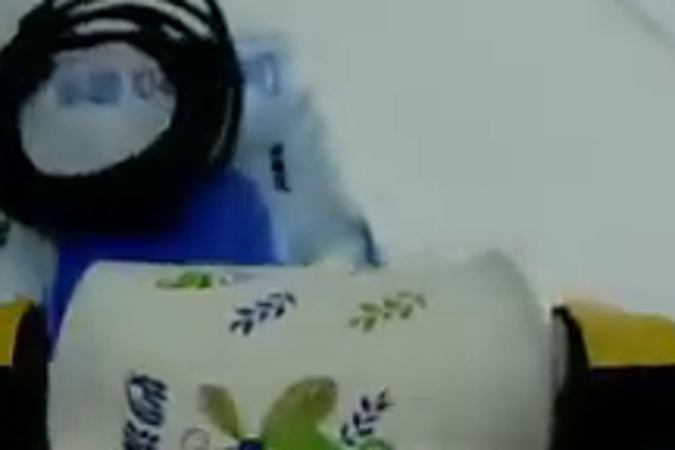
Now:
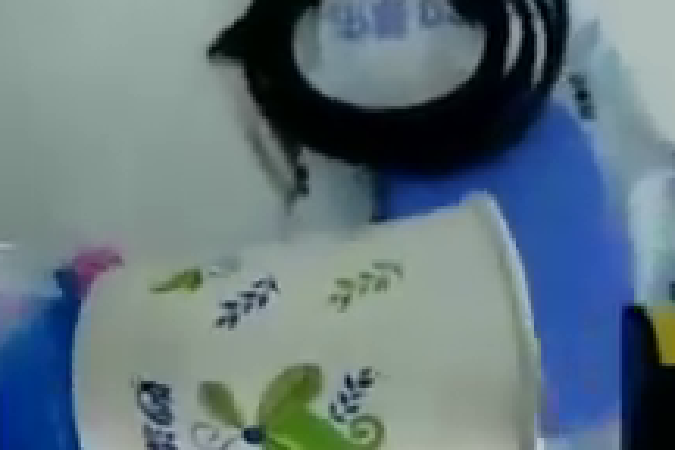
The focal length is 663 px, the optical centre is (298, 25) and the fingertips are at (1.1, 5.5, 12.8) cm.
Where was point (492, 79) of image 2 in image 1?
[173, 150]
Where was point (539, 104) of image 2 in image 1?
[218, 176]
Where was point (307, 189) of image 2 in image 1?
[4, 247]
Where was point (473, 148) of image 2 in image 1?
[158, 216]
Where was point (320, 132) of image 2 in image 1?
[15, 197]
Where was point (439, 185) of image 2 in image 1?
[121, 250]
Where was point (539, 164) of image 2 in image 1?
[214, 234]
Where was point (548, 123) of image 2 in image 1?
[228, 195]
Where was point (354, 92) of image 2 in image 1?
[56, 159]
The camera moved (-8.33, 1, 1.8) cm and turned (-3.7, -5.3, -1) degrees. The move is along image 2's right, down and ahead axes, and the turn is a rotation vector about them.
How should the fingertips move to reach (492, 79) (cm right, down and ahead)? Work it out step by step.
In image 1: (173, 150)
Lens distortion: small
Without the rotation = (173, 150) rotated by (3.7, 5.3, 1) degrees = (235, 103)
Parallax in x = 235 - 492 = -257 px
Pixels from centre = 235 - 298 = -63 px
Depth = (focal length * move right - pixels from centre * move ahead) / parallax = (663 * (-8.33) - (-63) * 1.8) / (-257) = (-5522.79 - (-113.4)) / (-257) = -5409.39 / (-257) = 21.0 cm
Right of the camera: about 6.4 cm
Down from the camera: about 1.8 cm
From the fingertips = (right, down, depth) - fingertips = (6.4, 1.8, 21.0) - (1.1, 5.5, 12.8) = (5.3, -3.7, 8.2) cm
If I closed now, would that point be between the fingertips? no
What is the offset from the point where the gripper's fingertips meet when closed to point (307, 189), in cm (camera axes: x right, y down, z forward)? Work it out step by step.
In image 1: (4, 247)
Lens distortion: too large to triangulate
Estimated depth: about 19.4 cm
Right of the camera = (x - centre x) * depth / focal length = (307 - 298) * 19.4 / 663 = 0.3 cm
Down from the camera = (y - centre y) * depth / focal length = (189 - 25) * 19.4 / 663 = 4.8 cm
From the fingertips = (right, down, depth) - fingertips = (0.3, 4.8, 19.4) - (1.1, 5.5, 12.8) = (-0.8, -0.7, 6.6) cm
If I closed now, would that point be between the fingertips? no
